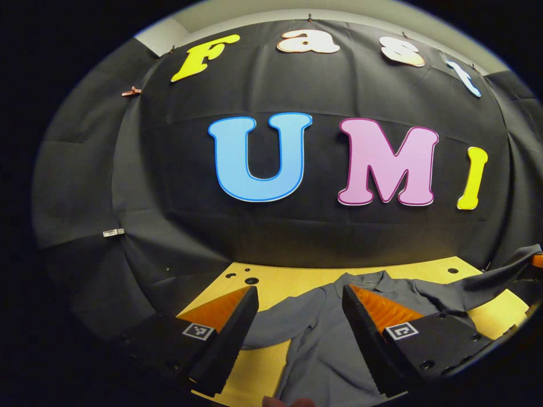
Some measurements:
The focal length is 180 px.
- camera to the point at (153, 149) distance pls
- 62.4 centimeters.
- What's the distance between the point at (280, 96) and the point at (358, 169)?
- 37.1 centimeters.
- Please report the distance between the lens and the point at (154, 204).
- 67.3 centimeters.
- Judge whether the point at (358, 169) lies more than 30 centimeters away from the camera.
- Yes.
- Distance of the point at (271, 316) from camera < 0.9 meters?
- Yes.
